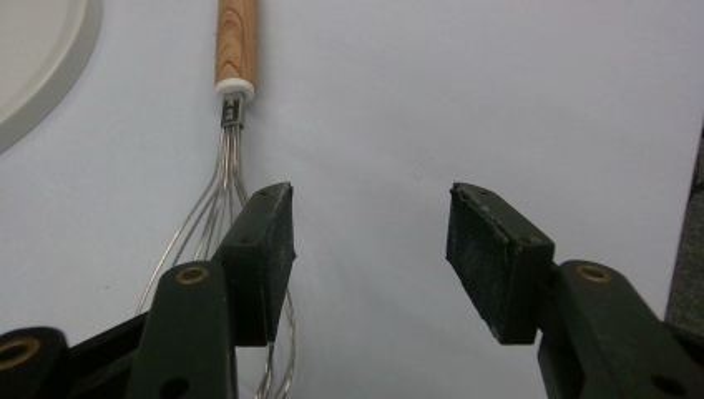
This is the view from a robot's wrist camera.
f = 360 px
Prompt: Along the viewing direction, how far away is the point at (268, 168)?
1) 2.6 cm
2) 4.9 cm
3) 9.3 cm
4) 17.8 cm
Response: 4) 17.8 cm

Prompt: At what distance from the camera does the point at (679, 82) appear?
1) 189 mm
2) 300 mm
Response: 1) 189 mm

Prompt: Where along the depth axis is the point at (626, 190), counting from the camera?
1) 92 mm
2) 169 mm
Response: 2) 169 mm

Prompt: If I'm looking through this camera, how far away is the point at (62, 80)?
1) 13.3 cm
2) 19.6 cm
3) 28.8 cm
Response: 2) 19.6 cm

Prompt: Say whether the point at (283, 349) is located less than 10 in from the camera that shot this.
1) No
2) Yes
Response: 2) Yes

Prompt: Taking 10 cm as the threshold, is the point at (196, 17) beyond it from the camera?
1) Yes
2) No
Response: 1) Yes

